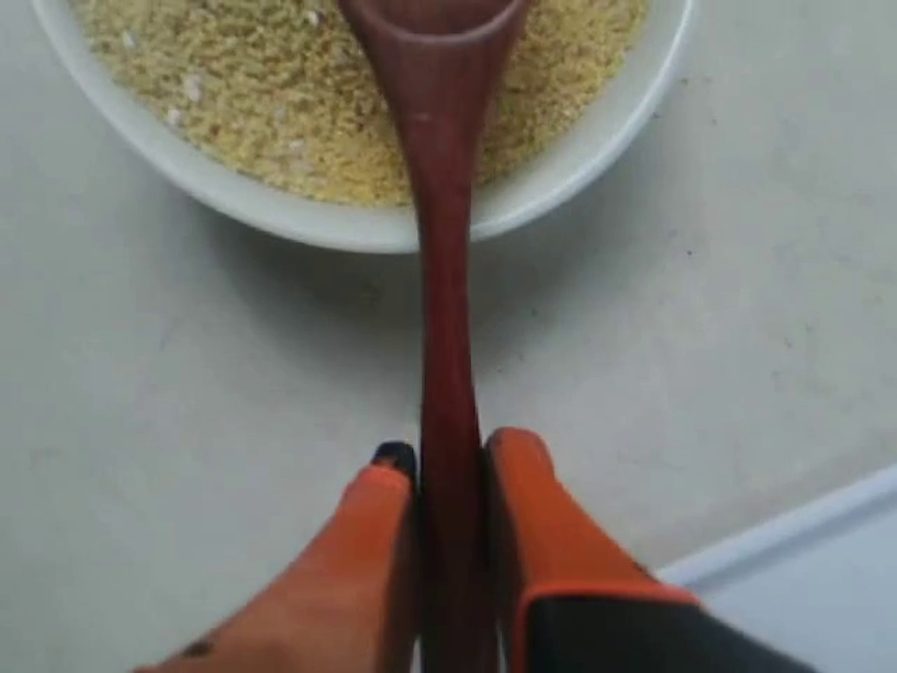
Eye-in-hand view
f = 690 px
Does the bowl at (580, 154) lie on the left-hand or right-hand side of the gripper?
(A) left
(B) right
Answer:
(B)
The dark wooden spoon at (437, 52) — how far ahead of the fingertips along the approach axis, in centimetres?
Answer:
1.9 centimetres
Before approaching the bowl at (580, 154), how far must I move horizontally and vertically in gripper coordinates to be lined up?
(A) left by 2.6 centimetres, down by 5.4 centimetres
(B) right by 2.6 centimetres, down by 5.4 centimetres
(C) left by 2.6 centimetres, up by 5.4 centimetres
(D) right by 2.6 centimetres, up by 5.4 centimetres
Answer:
(D)
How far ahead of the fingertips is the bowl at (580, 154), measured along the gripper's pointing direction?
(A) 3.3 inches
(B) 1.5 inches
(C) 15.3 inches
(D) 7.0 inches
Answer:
(B)
